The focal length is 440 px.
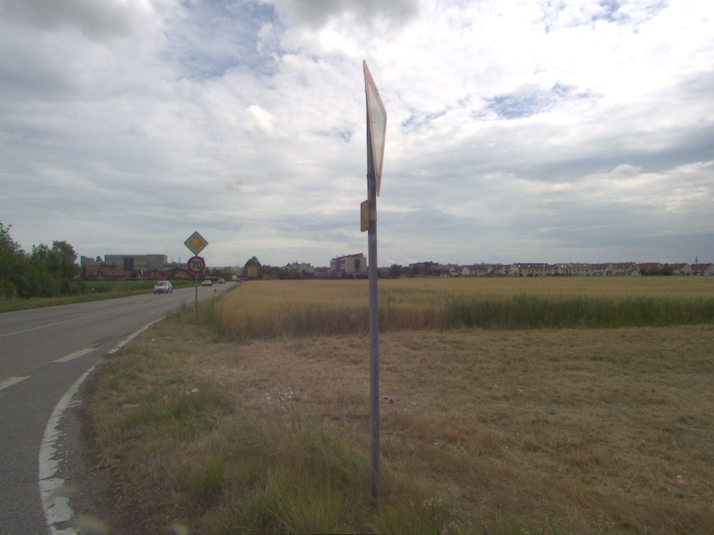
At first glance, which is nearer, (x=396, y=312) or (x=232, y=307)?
(x=396, y=312)

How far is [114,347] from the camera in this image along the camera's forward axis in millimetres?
9573

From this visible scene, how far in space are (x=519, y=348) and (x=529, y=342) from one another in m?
0.96

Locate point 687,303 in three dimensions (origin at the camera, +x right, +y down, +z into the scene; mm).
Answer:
(12092, 1265, 16600)

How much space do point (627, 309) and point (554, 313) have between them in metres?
3.25

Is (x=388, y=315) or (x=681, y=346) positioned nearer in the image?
(x=681, y=346)

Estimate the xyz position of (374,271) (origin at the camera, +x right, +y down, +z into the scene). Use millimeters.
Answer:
(116, 26, 3021)

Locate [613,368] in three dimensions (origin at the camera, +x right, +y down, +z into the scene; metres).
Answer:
(4.57, 1.74, 7.98)

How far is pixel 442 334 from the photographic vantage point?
12298mm

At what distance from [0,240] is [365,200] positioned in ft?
162

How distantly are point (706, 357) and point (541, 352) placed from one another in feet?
10.4

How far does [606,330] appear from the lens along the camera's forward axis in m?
13.8

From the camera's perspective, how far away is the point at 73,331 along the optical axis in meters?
12.9

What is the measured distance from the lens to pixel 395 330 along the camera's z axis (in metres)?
12.6

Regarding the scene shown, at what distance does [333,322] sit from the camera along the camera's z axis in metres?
12.4

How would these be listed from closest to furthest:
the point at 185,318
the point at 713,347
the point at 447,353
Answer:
the point at 447,353
the point at 713,347
the point at 185,318

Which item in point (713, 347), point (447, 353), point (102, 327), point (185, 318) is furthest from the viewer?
point (185, 318)

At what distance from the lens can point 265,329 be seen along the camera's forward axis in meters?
12.0

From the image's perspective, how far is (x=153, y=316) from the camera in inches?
709

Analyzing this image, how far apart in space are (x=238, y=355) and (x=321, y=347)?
6.22ft

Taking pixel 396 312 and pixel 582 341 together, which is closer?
pixel 582 341

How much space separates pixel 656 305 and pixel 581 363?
9.58m

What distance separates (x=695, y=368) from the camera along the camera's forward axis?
8.34m
